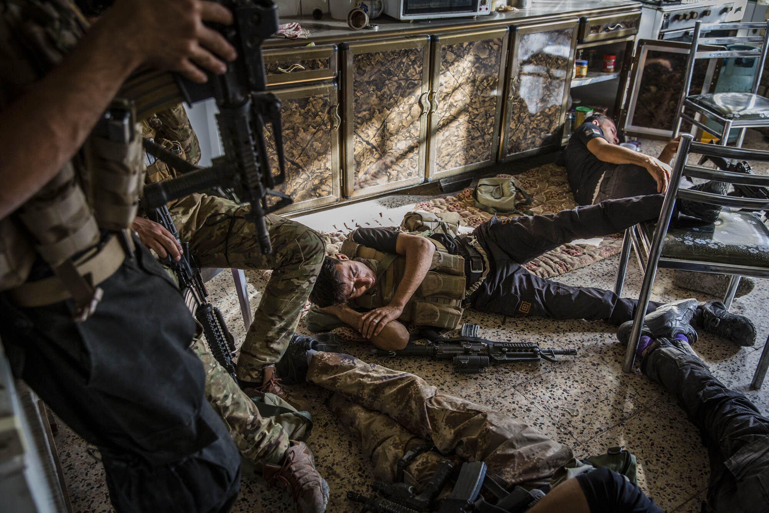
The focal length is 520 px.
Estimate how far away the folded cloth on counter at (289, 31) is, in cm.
281.2
